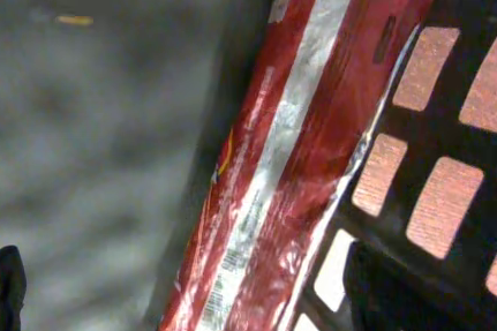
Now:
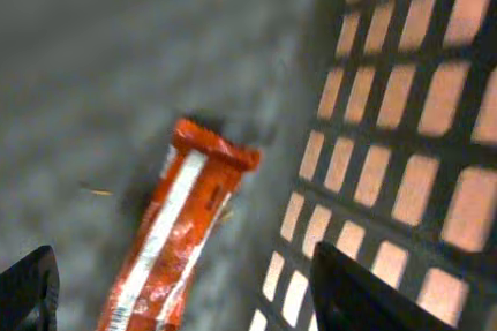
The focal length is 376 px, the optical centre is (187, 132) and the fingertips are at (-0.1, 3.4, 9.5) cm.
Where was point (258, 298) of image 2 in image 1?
[344, 211]
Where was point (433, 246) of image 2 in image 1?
out of view
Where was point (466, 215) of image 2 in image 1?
out of view
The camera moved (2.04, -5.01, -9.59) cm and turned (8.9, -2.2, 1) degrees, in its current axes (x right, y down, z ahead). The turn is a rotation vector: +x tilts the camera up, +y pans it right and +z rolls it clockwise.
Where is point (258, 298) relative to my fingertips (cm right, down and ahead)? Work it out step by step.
Match in image 1: (344, 211)
Lens distortion: small
With the camera's turn undone = (344, 211) rotated by (-8.9, 2.2, -1) degrees = (371, 273)
Shift in x = 371 − 258 = 113 px
Pixels from centre = 371 − 187 = 184 px
Depth = (focal length × move right − pixels from centre × move ahead) / shift = (376 × 2.04 − 184 × (-9.59)) / 113 = (767.04 − (-1764.56)) / 113 = 2531.6 / 113 = 22.4 cm
Right of the camera = (x − centre x) × depth / focal length = (258 − 187) × 22.4 / 376 = 4.2 cm
Down from the camera = (y − centre y) × depth / focal length = (298 − 132) × 22.4 / 376 = 9.9 cm
Offset = (right, down, depth) − fingertips = (4.2, 9.9, 22.4) − (-0.1, 3.4, 9.5) = (4.3, 6.5, 12.9) cm
Would closing now pinch that exact spot? no
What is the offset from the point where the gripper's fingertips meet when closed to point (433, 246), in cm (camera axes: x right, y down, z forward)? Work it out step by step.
Match in image 1: out of view, so can't triangulate
Depth by eye ≈ 13.4 cm
Right of the camera = (x − centre x) × depth / focal length = (433 − 187) × 13.4 / 376 = 8.8 cm
Down from the camera = (y − centre y) × depth / focal length = (246 − 132) × 13.4 / 376 = 4.1 cm
Offset = (right, down, depth) − fingertips = (8.8, 4.1, 13.4) − (-0.1, 3.4, 9.5) = (8.9, 0.7, 3.9) cm
Would closing now pinch that exact spot? no
